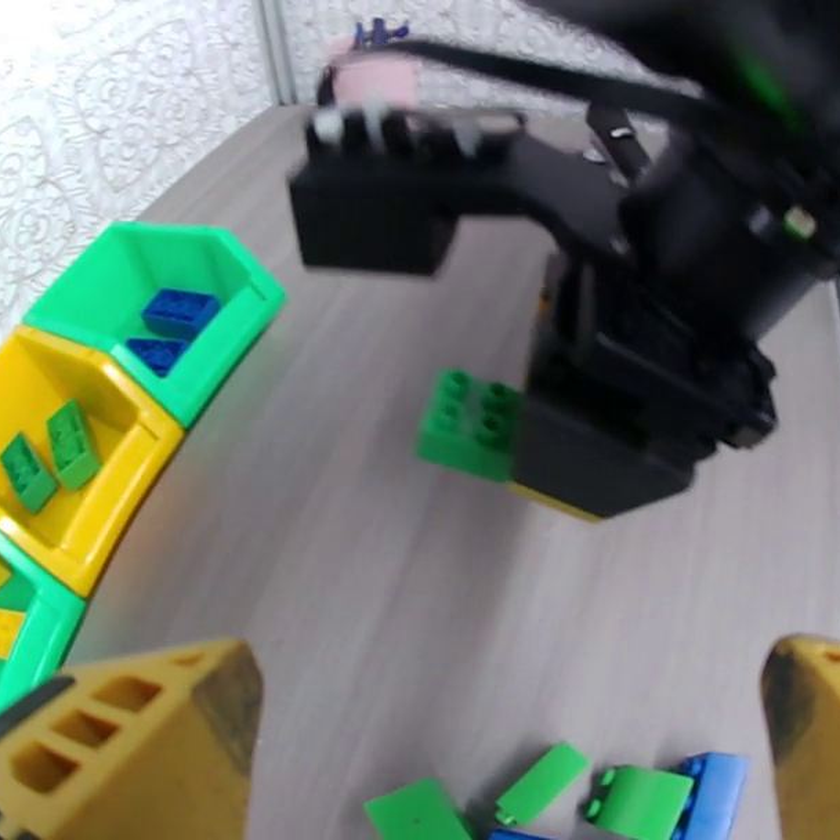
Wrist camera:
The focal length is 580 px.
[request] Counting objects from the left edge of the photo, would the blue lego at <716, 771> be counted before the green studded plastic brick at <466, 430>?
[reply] No.
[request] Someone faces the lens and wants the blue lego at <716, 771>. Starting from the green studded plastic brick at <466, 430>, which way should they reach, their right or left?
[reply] Left.
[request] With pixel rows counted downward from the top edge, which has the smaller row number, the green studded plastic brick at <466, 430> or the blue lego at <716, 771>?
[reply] The green studded plastic brick.
